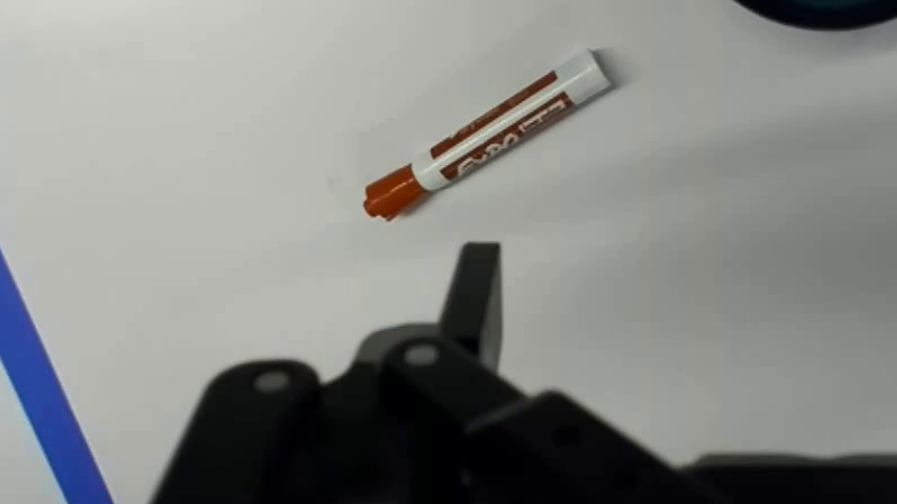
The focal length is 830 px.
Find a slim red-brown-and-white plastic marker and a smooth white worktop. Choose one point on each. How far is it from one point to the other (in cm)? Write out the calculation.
Slim red-brown-and-white plastic marker: pixel (486, 133), depth: about 35.8 cm
Smooth white worktop: pixel (177, 20), depth: about 35.8 cm
Difference across the image: about 14.2 cm
Depth difference = 35.8 - 35.8 = 0.0 cm
Total distance = sqrt(difference across the image^2 + depth difference^2) = sqrt(14.2^2 + 0.0^2) = 14.2 cm
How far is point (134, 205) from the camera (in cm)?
38.2
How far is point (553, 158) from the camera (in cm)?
37.0
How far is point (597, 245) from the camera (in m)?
0.38
